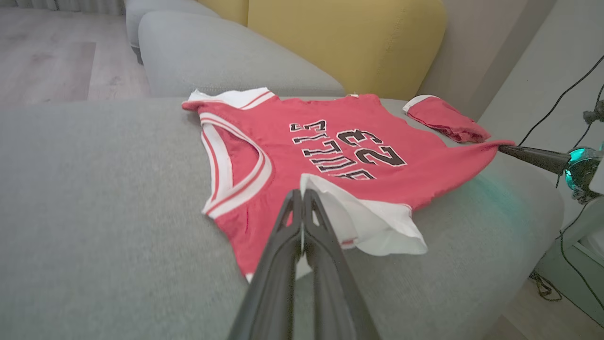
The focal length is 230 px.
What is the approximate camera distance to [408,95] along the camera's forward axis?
3.035 ft

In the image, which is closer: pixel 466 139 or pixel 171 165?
pixel 171 165

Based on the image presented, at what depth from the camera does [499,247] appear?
28.9 centimetres

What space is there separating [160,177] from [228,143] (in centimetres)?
8.4

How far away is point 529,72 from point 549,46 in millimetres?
102

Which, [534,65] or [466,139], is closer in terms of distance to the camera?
[466,139]

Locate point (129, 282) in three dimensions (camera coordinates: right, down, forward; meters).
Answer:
(-0.117, 0.070, 0.152)

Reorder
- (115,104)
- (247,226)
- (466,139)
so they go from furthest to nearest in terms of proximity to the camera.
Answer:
1. (466,139)
2. (115,104)
3. (247,226)

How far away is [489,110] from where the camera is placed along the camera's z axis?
951mm

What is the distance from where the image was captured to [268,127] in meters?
0.334

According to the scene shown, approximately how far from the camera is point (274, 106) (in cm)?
38.7

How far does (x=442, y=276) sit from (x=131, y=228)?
0.289 metres

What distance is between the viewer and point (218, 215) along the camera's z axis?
20.1cm

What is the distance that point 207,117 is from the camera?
0.296 meters

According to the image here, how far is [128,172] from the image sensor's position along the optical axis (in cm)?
22.1

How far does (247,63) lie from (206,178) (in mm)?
558

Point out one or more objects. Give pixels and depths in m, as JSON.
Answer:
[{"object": "yellow cushion", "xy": [348, 43], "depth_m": 0.822}]

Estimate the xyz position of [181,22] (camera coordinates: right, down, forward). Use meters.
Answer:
(-0.497, -0.652, 0.927)
